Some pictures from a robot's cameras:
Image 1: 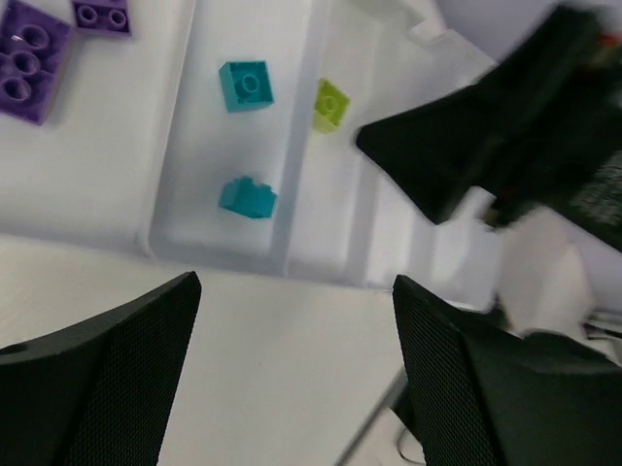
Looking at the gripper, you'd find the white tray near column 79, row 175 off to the left in this shot.
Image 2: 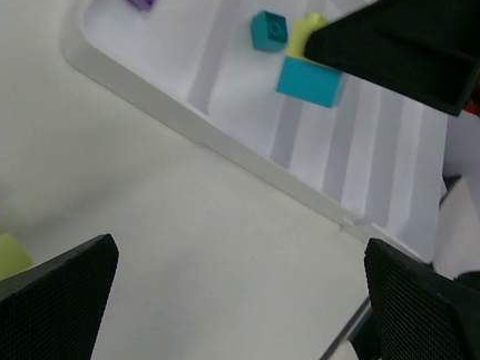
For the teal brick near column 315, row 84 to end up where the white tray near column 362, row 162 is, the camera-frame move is 10 cm right, 2 cm down and 31 cm forward.
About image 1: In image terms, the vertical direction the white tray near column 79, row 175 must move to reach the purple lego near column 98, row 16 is up.
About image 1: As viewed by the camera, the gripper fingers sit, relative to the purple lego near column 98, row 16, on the right.
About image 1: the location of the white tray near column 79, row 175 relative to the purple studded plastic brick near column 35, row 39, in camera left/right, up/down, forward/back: 1 cm right, 8 cm down and 3 cm forward
